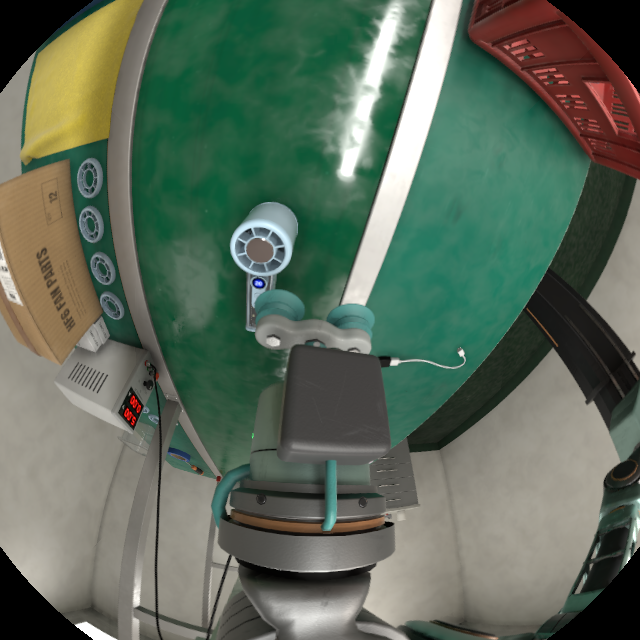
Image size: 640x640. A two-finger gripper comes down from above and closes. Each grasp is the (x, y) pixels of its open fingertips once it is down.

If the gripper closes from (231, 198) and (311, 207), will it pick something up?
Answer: No

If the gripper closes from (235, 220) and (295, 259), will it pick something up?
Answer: Yes

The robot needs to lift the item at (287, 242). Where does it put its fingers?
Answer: [[233, 220], [299, 257]]

